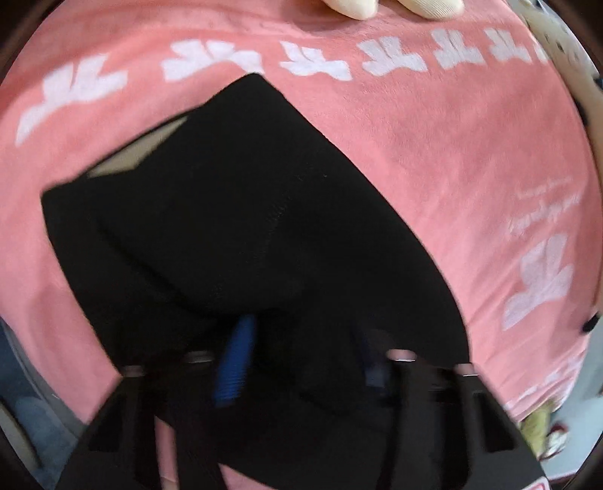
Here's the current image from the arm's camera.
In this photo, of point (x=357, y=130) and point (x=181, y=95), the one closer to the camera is point (x=181, y=95).
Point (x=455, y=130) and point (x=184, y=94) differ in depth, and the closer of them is point (x=184, y=94).
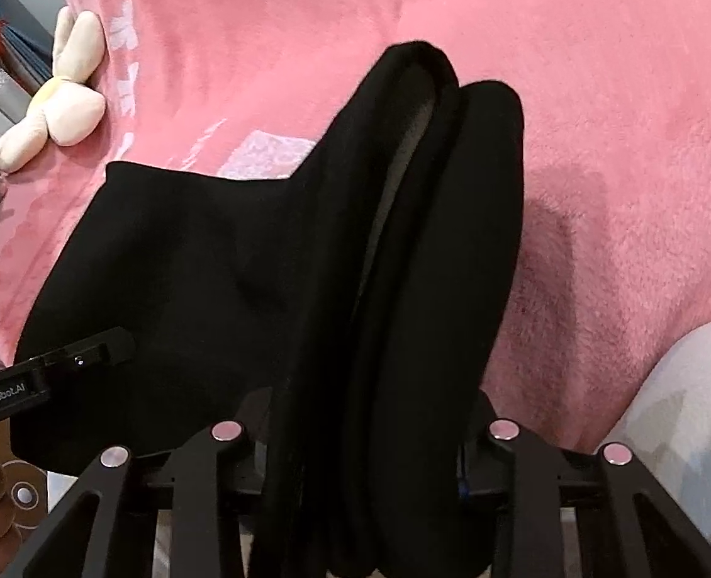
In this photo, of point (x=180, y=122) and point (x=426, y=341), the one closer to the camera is point (x=426, y=341).
